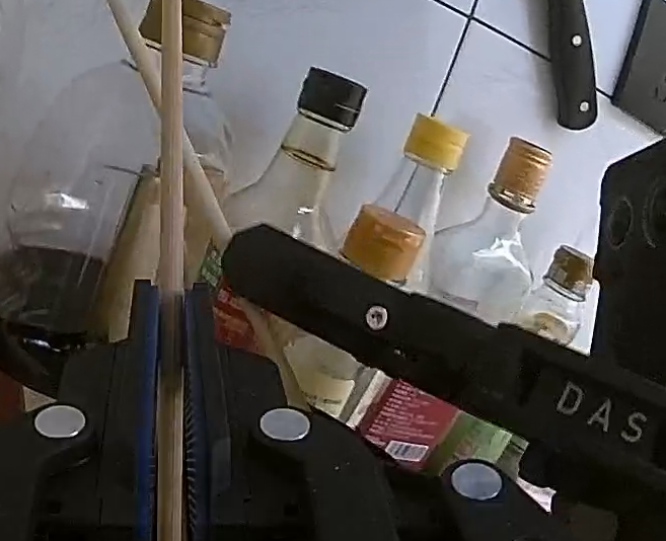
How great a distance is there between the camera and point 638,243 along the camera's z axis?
191 mm

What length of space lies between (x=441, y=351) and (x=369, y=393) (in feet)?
0.76

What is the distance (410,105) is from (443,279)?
0.348 feet

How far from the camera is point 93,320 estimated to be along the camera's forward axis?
9.14 inches

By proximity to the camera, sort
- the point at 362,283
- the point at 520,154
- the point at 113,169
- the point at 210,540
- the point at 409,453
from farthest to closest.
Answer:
the point at 409,453 → the point at 520,154 → the point at 113,169 → the point at 362,283 → the point at 210,540

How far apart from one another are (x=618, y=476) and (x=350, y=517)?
0.07m

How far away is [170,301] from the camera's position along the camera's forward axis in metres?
0.12

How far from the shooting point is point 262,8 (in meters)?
0.32

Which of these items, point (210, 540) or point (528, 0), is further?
point (528, 0)

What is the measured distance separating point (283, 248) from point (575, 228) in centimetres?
35.8

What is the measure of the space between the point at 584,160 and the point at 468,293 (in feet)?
0.47

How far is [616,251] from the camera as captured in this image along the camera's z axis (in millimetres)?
203

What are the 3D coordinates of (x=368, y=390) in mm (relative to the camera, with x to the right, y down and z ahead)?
(22, 68, 354)

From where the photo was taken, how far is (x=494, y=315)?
0.39 m

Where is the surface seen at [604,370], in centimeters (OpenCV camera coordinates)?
(5.6, 2.2, 11.8)

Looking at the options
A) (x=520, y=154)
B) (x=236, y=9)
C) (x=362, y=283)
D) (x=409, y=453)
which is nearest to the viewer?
(x=362, y=283)

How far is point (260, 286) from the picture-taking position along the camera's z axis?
0.504 ft

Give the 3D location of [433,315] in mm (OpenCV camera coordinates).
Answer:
(23, 10, 140)

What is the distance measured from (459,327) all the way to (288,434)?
6.0 centimetres

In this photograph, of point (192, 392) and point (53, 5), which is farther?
point (53, 5)

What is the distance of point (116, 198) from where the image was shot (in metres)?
0.22

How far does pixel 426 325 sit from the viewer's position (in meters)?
0.14

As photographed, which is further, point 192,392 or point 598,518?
point 598,518
